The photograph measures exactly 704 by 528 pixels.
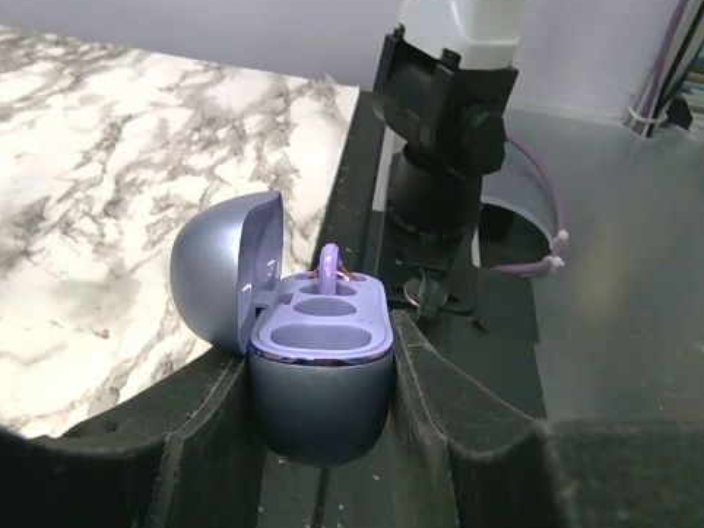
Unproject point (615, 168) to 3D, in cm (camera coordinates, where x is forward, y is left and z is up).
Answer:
(58.1, -27.0, 9.8)

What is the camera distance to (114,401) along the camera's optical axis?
30.7 centimetres

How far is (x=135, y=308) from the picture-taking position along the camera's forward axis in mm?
358

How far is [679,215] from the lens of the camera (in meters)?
0.53

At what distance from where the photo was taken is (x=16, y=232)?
1.298 ft

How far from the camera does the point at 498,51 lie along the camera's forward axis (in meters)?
0.34

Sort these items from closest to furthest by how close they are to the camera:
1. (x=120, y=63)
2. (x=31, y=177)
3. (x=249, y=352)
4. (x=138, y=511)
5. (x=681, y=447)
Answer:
(x=681, y=447)
(x=138, y=511)
(x=249, y=352)
(x=31, y=177)
(x=120, y=63)

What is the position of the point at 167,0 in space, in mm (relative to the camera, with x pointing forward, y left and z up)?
(655, 215, 306)

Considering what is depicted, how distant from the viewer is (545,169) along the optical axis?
0.55m

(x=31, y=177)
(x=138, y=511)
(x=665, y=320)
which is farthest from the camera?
(x=31, y=177)

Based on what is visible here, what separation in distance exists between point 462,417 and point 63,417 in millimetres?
277

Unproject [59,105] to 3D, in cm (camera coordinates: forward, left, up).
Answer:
(53.4, 27.7, 15.0)

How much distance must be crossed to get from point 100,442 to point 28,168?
46.0cm

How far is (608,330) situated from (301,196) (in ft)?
0.84

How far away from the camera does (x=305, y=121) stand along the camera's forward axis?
57.4 cm

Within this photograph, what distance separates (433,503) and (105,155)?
19.22 inches

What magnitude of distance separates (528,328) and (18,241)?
13.90 inches

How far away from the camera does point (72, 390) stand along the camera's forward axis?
12.12 inches

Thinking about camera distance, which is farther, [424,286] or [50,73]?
[50,73]

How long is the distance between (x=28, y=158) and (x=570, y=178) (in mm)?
486

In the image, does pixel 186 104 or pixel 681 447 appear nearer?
pixel 681 447

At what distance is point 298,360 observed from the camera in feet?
0.32

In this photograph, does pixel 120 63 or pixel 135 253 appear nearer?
pixel 135 253
